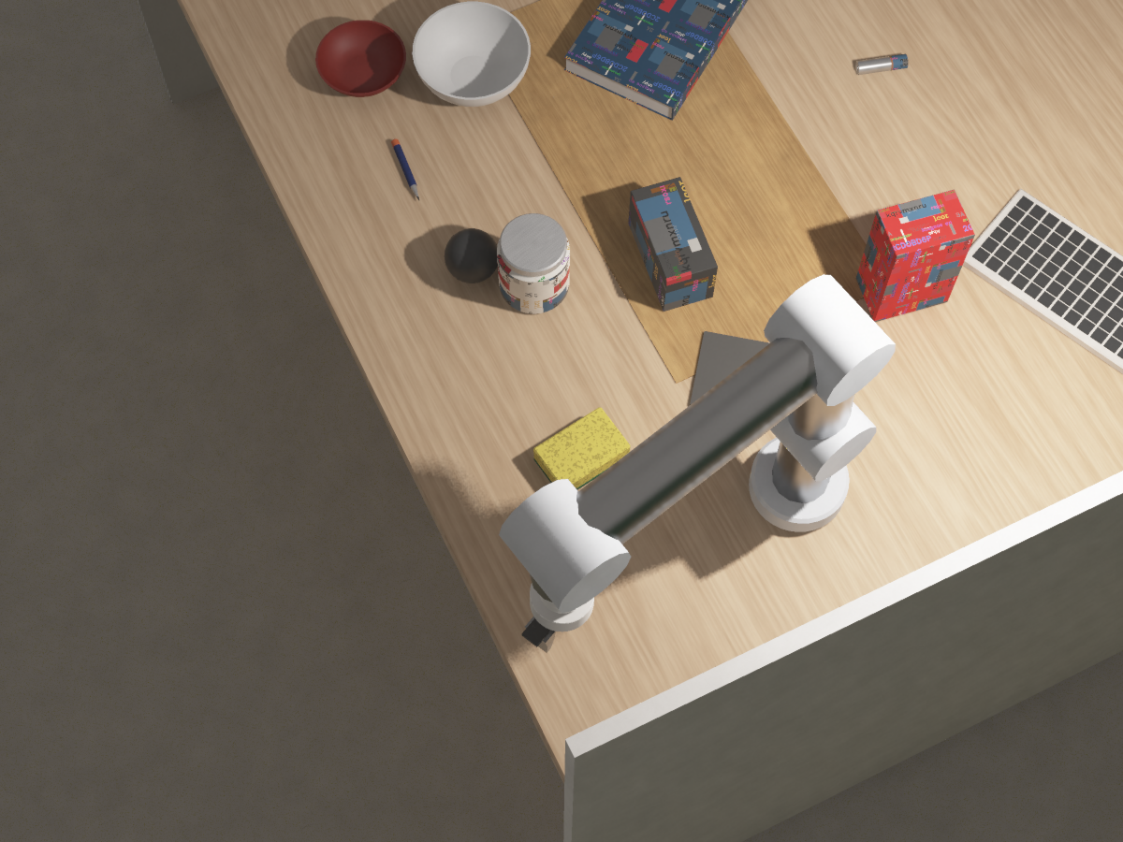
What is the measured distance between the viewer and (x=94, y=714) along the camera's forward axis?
2.827 meters

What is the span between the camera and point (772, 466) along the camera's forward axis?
2.123 m

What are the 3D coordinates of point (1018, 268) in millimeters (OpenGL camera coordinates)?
(557, 186, -2250)

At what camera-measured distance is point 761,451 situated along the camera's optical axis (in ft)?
6.996

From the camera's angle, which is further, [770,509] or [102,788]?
[102,788]

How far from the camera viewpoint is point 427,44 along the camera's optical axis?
2.362 meters

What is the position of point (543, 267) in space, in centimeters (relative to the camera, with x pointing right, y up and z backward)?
(-2.1, 17.9, -214.8)

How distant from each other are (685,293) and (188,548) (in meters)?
1.095

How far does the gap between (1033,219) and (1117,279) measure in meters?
0.126

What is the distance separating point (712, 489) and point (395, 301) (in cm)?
45.1

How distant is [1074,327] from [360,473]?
1233 millimetres

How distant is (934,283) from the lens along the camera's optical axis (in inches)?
86.08

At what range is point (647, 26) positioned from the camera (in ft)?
7.801

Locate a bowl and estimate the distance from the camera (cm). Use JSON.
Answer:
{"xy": [472, 53], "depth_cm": 238.9}

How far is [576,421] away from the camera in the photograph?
2184mm

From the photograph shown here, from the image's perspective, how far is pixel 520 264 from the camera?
2.149 meters

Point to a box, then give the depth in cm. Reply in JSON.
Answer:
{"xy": [914, 254], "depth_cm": 209.7}

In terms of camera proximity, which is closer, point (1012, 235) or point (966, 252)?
point (966, 252)
